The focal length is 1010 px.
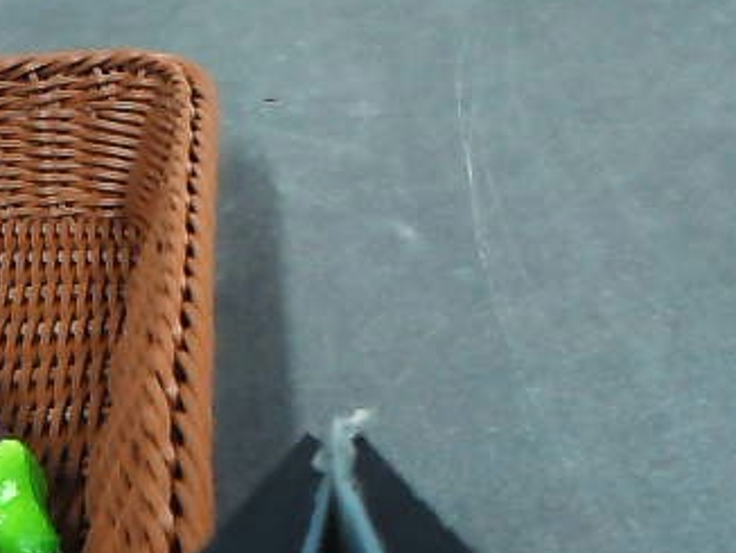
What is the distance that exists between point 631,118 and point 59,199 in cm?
25.5

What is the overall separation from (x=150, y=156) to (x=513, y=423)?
0.519 ft

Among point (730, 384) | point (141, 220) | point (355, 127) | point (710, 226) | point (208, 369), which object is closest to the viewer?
point (208, 369)

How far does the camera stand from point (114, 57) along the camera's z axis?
0.364m

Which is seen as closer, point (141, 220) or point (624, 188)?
point (141, 220)

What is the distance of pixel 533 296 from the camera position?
0.357m

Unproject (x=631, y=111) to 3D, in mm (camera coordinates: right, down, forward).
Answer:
(121, -76, 470)

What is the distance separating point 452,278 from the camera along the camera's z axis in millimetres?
366

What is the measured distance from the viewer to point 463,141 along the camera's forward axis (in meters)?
0.450

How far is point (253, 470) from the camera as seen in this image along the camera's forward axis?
0.290 metres

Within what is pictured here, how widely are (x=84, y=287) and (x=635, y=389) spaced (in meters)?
0.185

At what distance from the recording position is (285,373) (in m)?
0.324

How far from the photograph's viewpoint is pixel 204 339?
246 millimetres

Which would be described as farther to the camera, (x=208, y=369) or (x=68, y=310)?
(x=68, y=310)

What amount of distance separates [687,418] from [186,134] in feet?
0.580

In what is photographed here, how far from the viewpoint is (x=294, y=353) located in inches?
13.03

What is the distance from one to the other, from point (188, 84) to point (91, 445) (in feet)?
0.431

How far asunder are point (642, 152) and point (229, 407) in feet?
0.742

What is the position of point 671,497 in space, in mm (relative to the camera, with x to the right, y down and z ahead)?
(83, 60, 282)

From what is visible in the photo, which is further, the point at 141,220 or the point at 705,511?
the point at 141,220

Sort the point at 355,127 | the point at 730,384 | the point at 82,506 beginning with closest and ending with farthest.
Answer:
the point at 82,506 → the point at 730,384 → the point at 355,127

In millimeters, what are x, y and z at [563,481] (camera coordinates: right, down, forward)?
(54, 57, 287)

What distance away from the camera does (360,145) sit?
44.8 centimetres
